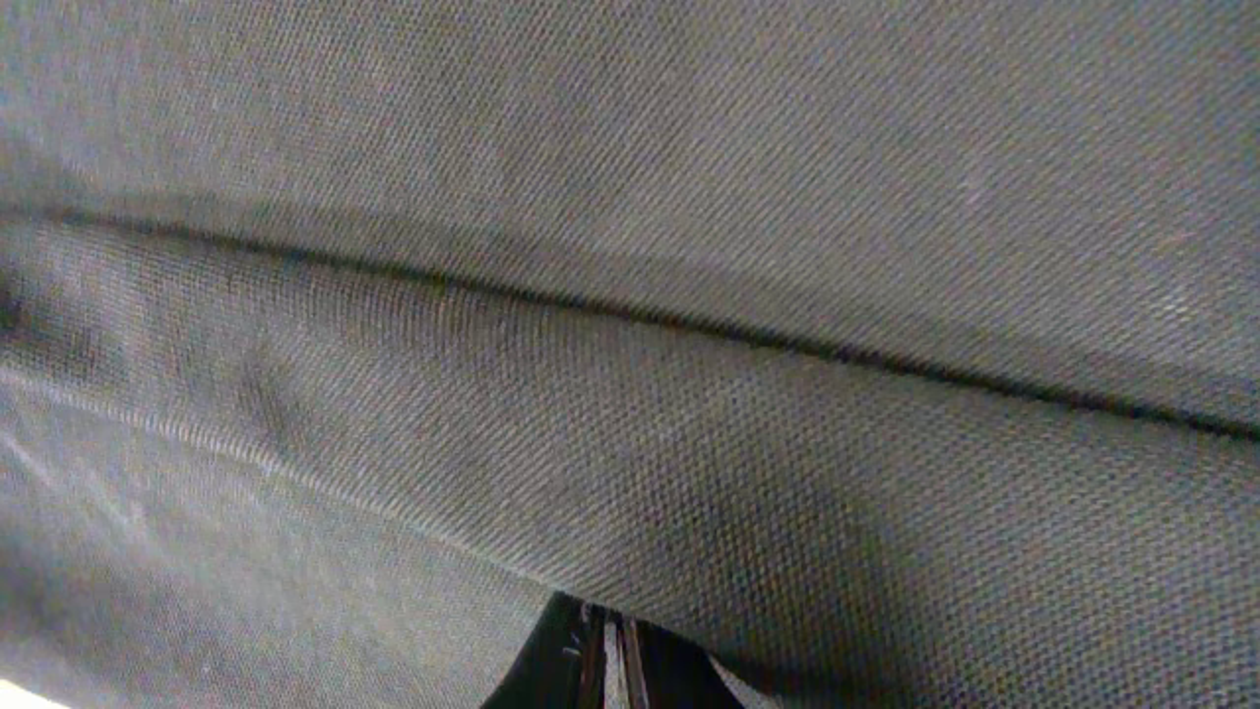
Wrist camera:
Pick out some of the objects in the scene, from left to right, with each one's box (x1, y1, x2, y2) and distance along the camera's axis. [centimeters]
- gray fabric cloth: [0, 221, 1260, 705], 7.2 cm
- gray fabric cloth: [0, 0, 1260, 429], 6.6 cm
- gray fabric cloth: [0, 388, 551, 709], 12.6 cm

